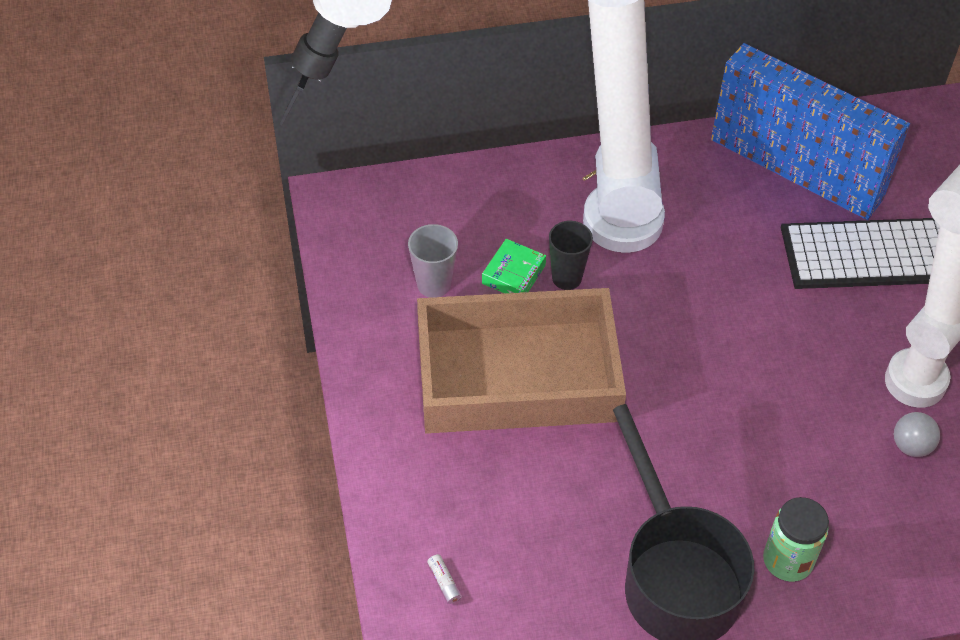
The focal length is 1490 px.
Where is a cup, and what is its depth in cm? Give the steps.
Location: (569, 253)
Opposite edges: (571, 221), (571, 289)
Size in the image = 289 - 221 = 68 px
True size: about 11.1 cm
Distance = focal length * true size / size in the image = 1490 * 11.1 / 68 = 243.2 cm
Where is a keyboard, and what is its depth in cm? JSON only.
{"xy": [860, 252], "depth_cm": 244.2}
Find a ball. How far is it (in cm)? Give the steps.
Location: (917, 434)
Opposite edges: (894, 434), (939, 434)
Size in the image = 939 - 894 = 45 px
True size: about 6.4 cm
Distance = focal length * true size / size in the image = 1490 * 6.4 / 45 = 211.9 cm
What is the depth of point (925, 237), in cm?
246.3
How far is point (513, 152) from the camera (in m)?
2.587
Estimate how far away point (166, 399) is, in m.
3.105
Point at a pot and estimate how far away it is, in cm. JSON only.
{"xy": [683, 561], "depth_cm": 212.2}
